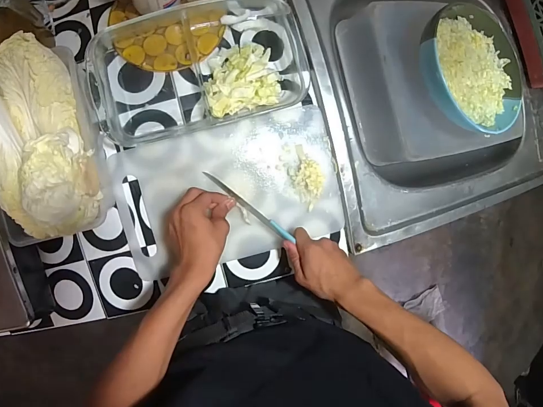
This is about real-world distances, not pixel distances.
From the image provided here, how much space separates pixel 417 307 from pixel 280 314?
134.2 cm

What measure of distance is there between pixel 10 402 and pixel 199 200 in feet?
5.215

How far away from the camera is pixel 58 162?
1.015 ft

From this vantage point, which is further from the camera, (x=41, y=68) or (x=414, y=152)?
(x=414, y=152)

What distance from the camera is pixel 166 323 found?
0.375 meters

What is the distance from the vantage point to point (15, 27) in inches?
11.43

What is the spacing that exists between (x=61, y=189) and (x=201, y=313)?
25.1 centimetres

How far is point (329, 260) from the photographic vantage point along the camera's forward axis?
46.5cm

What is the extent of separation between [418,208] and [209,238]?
35.6 centimetres

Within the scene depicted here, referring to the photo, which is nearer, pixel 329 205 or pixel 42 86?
pixel 42 86

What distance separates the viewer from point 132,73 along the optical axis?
457 mm

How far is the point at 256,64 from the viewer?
0.467 m

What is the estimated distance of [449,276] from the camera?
1.579m

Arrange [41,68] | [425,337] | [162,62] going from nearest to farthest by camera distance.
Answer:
[41,68], [425,337], [162,62]

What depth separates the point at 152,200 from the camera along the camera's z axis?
1.588ft

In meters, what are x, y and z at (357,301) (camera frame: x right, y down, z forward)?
(0.115, 0.126, 0.436)

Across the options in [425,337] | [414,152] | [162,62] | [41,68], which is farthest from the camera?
[414,152]

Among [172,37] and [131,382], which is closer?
[131,382]

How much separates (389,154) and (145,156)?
0.391m

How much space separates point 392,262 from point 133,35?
137.2cm

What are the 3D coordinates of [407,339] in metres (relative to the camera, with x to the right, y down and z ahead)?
(0.167, 0.159, 0.373)

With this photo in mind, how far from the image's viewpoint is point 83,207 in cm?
33.1

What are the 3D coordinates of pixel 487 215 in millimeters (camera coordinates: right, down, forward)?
(1138, 50, 1577)
